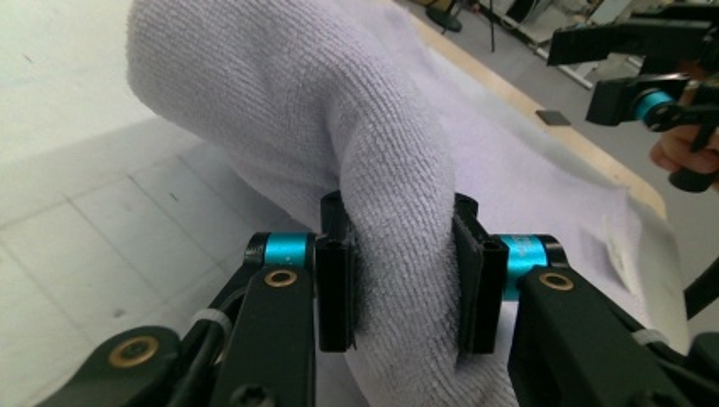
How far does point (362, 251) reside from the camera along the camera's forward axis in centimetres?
8.4

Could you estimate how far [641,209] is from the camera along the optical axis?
28.6 centimetres

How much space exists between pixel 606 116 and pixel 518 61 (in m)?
2.635

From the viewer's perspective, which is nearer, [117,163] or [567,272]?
[567,272]

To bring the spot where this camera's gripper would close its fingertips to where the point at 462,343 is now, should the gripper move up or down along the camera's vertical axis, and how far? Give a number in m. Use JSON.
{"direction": "down", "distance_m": 0.023}

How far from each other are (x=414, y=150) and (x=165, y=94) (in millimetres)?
65

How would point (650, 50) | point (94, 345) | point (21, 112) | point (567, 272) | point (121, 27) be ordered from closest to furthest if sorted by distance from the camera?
point (567, 272) < point (94, 345) < point (21, 112) < point (121, 27) < point (650, 50)

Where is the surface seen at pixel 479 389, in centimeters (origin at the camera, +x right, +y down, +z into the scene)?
(2.6, 4.0, 8.0)

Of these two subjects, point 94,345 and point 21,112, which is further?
point 21,112

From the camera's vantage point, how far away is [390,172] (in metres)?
0.085

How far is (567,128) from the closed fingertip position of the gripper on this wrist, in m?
0.347

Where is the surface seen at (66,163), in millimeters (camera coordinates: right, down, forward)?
(-102, -14, 127)

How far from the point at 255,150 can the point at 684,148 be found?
0.279 m

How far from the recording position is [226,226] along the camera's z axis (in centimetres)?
13.6

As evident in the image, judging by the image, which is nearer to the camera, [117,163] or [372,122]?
[372,122]

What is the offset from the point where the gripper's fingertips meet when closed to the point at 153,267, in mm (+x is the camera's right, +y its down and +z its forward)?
(-75, 13, 3)

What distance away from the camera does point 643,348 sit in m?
0.054

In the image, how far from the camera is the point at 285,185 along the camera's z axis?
0.361ft

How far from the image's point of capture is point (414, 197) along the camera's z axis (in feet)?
0.277

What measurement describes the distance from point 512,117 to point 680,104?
0.129 m

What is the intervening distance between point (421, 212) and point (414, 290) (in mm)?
17

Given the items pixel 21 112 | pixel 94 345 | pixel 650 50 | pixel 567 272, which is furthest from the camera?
pixel 650 50

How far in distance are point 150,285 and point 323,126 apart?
0.242ft

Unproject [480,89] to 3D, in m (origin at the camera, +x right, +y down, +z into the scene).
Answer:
(0.103, -0.098, 0.314)

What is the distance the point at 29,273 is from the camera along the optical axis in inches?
4.04

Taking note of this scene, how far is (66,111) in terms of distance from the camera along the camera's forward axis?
0.462ft

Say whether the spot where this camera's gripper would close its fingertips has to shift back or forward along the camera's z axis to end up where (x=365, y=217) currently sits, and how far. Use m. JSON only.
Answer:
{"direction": "back", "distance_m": 0.029}
